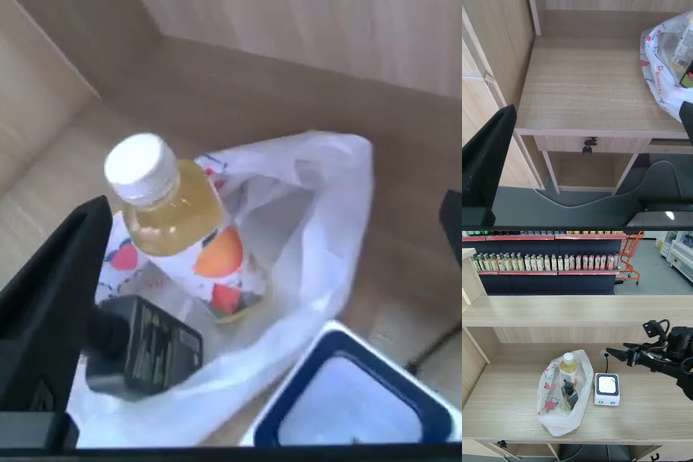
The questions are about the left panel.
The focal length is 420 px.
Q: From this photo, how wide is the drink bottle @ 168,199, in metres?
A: About 0.057 metres.
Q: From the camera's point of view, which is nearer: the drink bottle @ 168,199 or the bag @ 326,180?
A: The drink bottle is in front.
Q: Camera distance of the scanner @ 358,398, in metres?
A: Around 0.237 metres.
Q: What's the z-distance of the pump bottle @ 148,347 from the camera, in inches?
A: 11.3 inches or so.
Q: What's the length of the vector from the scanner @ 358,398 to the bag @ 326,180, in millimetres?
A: Estimated: 178 millimetres.
